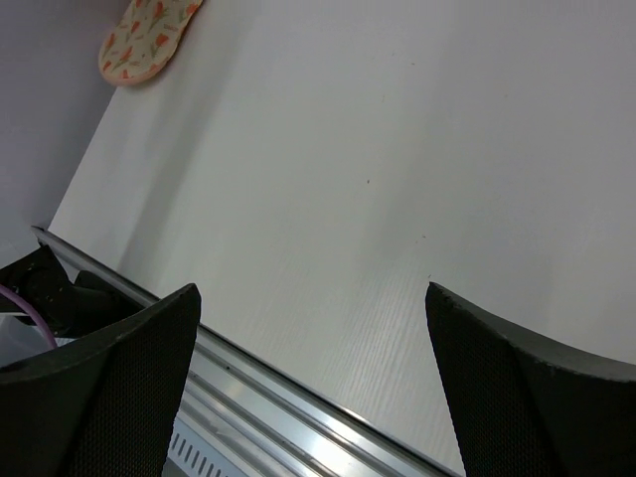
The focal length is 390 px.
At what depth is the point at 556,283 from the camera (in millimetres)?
293

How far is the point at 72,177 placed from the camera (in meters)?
0.719

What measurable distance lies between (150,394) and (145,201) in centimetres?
50.1

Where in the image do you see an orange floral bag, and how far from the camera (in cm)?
(149, 40), 59.5 cm

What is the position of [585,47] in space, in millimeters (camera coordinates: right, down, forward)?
(232, -165, 330)

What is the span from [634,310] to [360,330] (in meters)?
0.203

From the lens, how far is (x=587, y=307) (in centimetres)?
27.9

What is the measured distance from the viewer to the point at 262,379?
1.270ft

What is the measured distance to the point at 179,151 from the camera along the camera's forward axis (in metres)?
0.549

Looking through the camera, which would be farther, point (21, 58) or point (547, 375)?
point (21, 58)

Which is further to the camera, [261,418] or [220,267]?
[220,267]

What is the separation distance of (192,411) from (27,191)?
0.524 metres

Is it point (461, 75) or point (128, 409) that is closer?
point (128, 409)

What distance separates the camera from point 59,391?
2.67 inches

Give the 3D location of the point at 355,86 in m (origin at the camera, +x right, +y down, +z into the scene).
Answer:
(0.044, -0.171, 0.434)

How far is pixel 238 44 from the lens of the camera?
553mm

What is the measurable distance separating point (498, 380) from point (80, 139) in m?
0.815

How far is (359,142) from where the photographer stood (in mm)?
411
